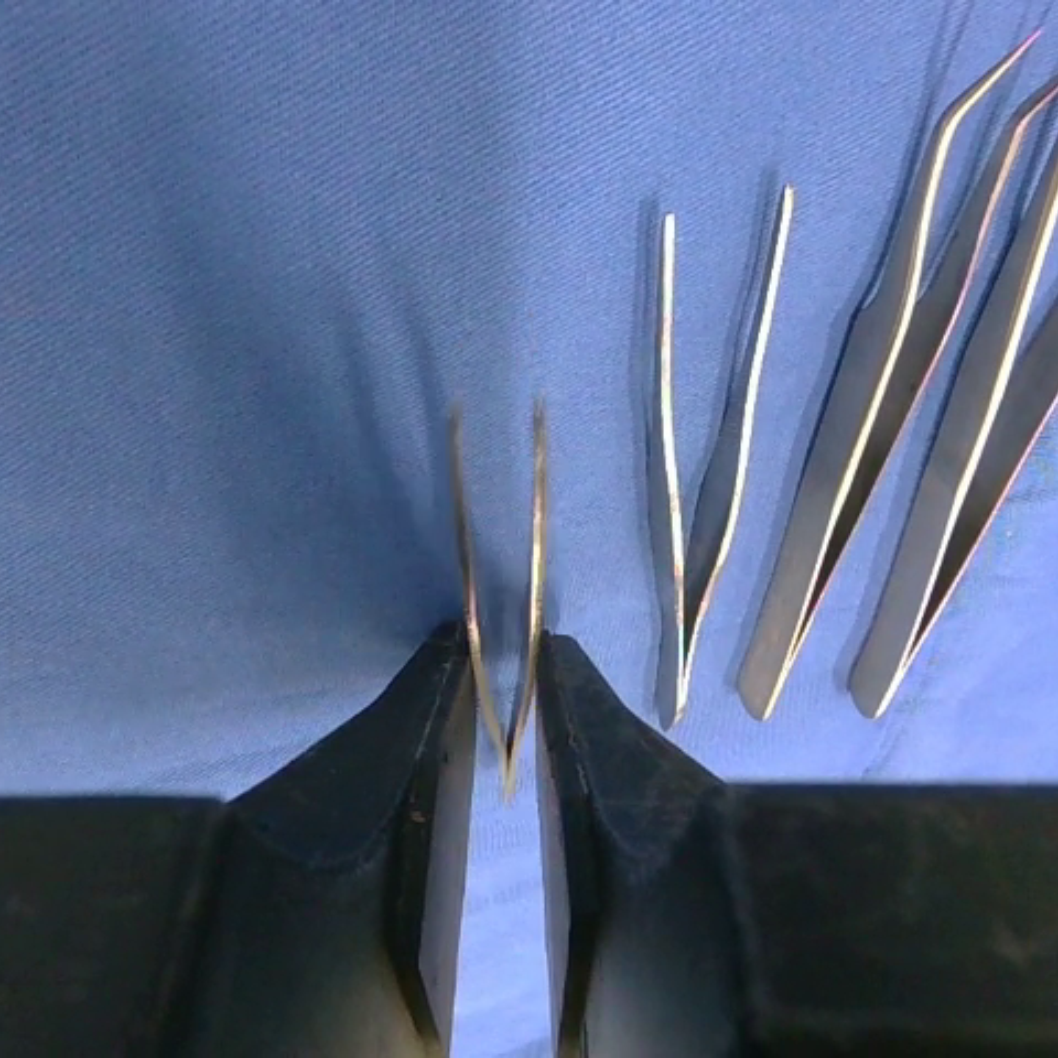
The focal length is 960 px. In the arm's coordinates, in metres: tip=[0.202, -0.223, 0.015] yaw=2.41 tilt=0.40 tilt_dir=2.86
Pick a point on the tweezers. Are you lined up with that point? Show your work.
Tweezers: at (1006, 397)
Where the gripper would land: (498, 649)
Gap right in the image ≈ 0.083 m
Gap up in the image ≈ 0.032 m
Image right, in the arm's axes = (cos(yaw), sin(yaw)) = (cos(2.41), sin(2.41)) = (-0.744, 0.668)
Image up, in the arm's axes = (-sin(yaw), cos(yaw)) = (-0.668, -0.744)
Move = gap right * image right + gap up * image up = 0.083 * (-0.744, 0.668) + 0.032 * (-0.668, -0.744) = (-0.083, 0.032) m
Goal = tip + move = (0.202, -0.223) + (-0.083, 0.032) = (0.119, -0.191) m
Length of the move = sqrt((-0.083)^2 + 0.032^2) = 0.089 m
Lined up (within 0.02 m)? 0.089 >= 0.02, so no
